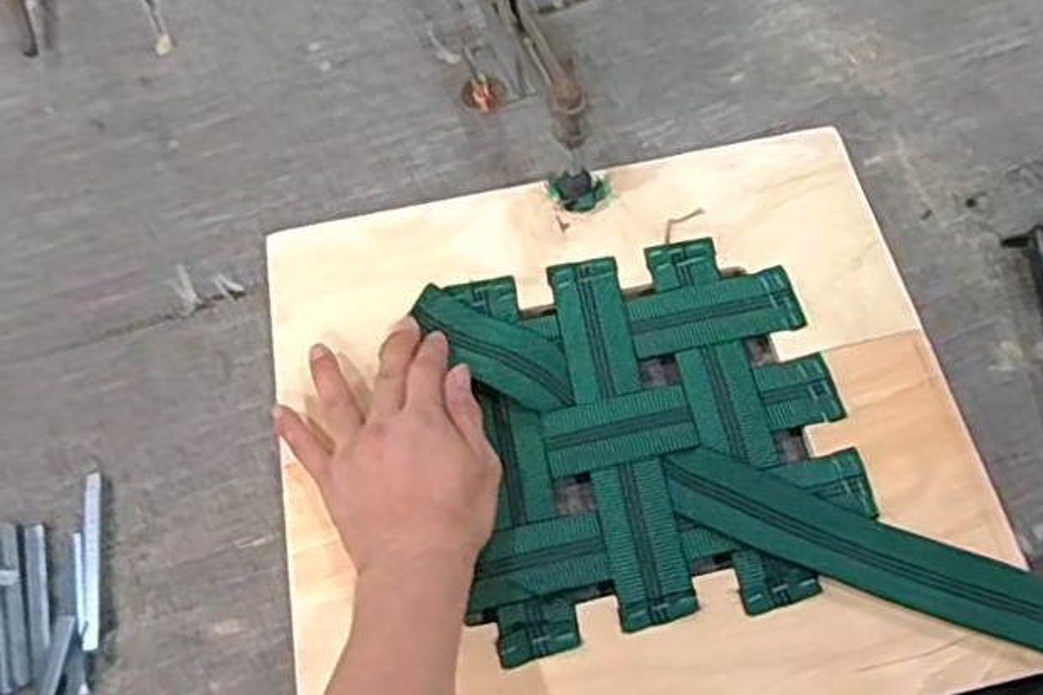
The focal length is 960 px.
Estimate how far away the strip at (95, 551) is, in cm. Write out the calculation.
Edge pixels: (93, 472), (90, 652)
Real size ≈ 11.2 cm
Apparent size = √((93 − 90)² + (652 − 472)²) = 180 px
Distance = focal length × real size / apparent size = 960 × 11.2 / 180 = 59.7 cm
